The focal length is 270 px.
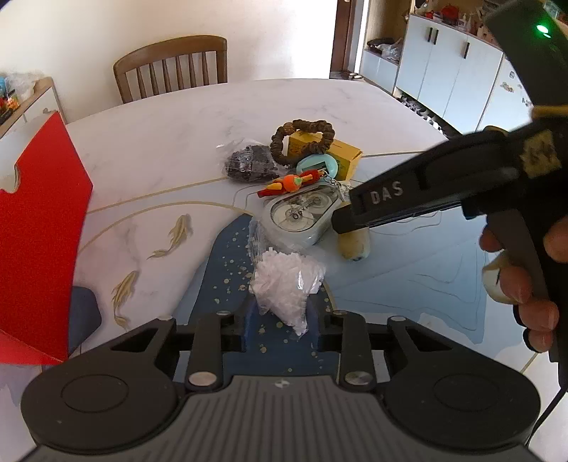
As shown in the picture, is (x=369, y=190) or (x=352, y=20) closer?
(x=369, y=190)

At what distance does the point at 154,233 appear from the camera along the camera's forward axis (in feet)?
0.713

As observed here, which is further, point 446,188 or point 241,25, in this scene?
point 241,25

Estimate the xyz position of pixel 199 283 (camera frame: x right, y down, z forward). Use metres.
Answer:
(-0.061, 0.035, 0.190)

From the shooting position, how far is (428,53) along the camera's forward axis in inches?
61.09

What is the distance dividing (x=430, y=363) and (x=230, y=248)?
173mm

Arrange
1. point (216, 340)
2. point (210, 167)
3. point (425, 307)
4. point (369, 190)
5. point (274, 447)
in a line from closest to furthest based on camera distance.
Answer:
1. point (274, 447)
2. point (216, 340)
3. point (369, 190)
4. point (425, 307)
5. point (210, 167)

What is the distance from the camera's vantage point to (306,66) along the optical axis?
42.57 inches

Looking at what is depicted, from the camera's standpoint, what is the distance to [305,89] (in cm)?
42.7

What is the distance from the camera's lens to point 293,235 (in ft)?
0.661

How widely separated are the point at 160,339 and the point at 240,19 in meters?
1.185

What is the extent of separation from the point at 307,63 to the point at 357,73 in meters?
1.917

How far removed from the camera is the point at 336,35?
2262mm

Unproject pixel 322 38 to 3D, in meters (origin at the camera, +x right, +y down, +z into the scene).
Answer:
(0.194, -0.920, 0.979)

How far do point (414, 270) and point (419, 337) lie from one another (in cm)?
13.5

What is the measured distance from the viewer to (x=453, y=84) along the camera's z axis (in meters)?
1.476

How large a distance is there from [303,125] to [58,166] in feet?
0.819

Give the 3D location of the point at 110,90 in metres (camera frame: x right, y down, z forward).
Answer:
(-0.729, -0.623, 0.831)

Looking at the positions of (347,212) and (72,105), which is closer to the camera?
(347,212)

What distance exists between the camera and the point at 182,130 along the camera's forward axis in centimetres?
32.5

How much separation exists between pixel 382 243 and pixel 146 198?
23.0 cm

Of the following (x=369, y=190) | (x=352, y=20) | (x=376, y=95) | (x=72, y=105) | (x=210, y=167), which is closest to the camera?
(x=369, y=190)

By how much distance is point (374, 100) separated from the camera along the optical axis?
41.9cm
